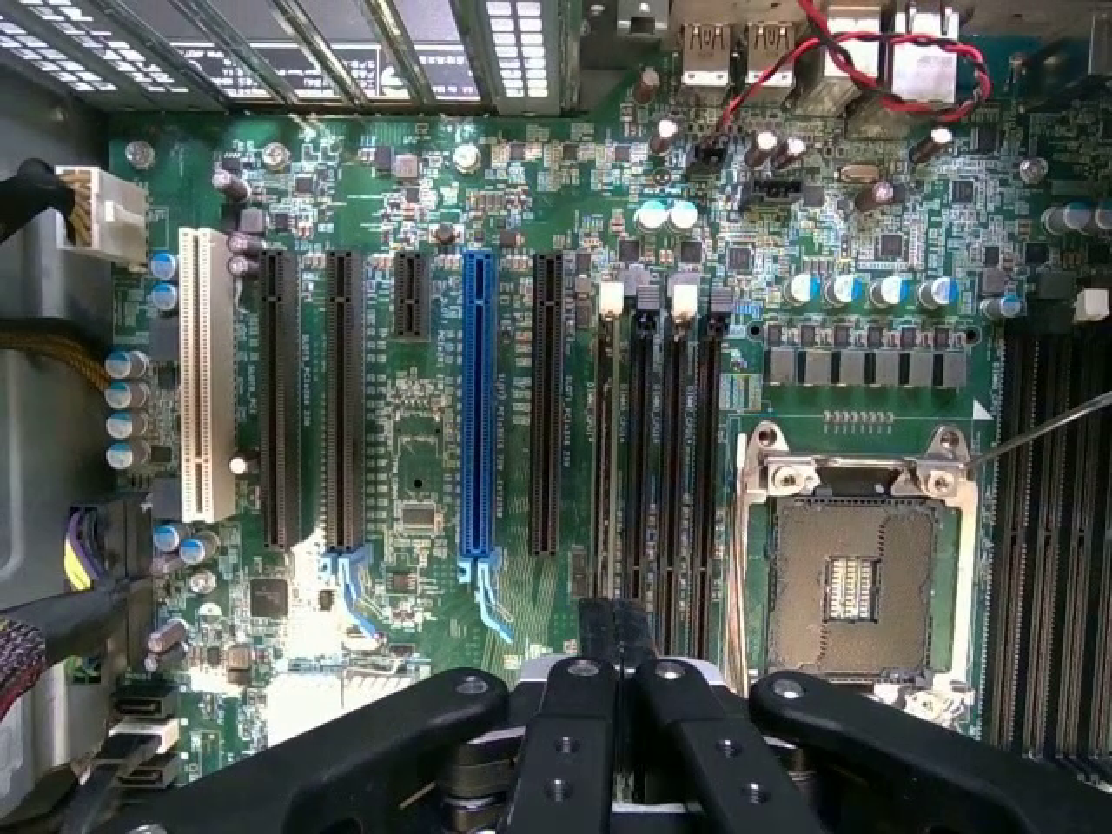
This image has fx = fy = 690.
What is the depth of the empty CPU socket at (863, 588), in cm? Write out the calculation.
Actual size ≈ 4.8 cm
Edge pixels: (775, 584), (928, 592)
Size in pixels = √((928 − 775)² + (592 − 584)²) = 153 px
Depth = focal length × actual size / size in pixels = 690 × 4.8 / 153 = 21.6 cm
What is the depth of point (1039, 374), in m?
0.206
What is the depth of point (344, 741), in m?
0.088
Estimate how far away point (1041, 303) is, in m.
0.204
